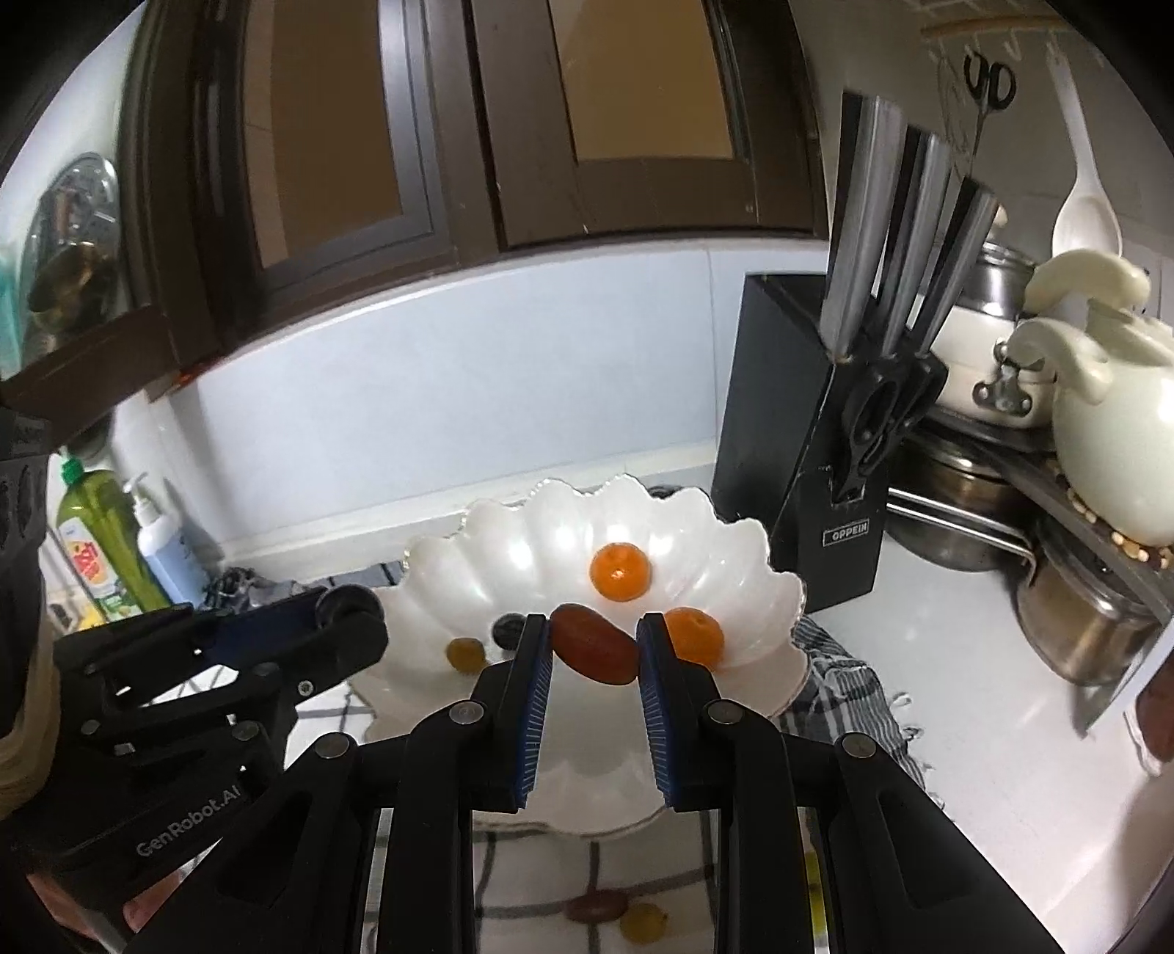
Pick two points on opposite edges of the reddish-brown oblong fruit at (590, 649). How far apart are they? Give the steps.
Physical size ≈ 1.6 cm
Opposite edges: (575, 670), (610, 623)
Size in the image = sqrt((610 - 575)^2 + (670 - 623)^2) = 59 px
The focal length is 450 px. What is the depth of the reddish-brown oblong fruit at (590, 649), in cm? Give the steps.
Distance = focal length * physical size / size in the image = 450 * 1.6 / 59 = 12.2 cm
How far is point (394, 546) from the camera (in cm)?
41.9
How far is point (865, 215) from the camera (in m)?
0.14
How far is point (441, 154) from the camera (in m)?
0.31
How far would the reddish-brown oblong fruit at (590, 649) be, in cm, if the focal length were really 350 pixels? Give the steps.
Distance = focal length * physical size / size in the image = 350 * 1.6 / 59 = 9.5 cm
